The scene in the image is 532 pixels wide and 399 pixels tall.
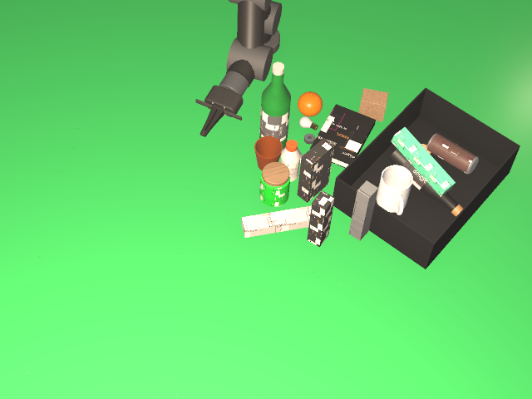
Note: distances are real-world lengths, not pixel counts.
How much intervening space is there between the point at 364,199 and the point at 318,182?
20.8 centimetres

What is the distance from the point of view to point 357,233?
2.502m

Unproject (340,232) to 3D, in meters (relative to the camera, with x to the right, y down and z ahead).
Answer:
(0.191, 0.084, 2.533)

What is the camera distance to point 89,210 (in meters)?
2.542

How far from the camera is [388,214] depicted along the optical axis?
2430mm

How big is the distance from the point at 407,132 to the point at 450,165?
20.3 cm

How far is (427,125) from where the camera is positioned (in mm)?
2741

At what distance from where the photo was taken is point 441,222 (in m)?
2.559

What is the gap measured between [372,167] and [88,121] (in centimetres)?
78.8

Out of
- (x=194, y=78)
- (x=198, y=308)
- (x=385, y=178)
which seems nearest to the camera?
(x=198, y=308)

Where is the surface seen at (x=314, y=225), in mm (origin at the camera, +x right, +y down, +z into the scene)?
(121, 65, 2444)

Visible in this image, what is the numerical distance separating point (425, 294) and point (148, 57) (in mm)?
1060

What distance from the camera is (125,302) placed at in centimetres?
239.6

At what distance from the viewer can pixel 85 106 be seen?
2736 millimetres

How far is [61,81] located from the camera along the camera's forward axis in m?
2.785

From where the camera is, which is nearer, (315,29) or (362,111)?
(362,111)

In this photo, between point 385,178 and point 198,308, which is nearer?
point 198,308
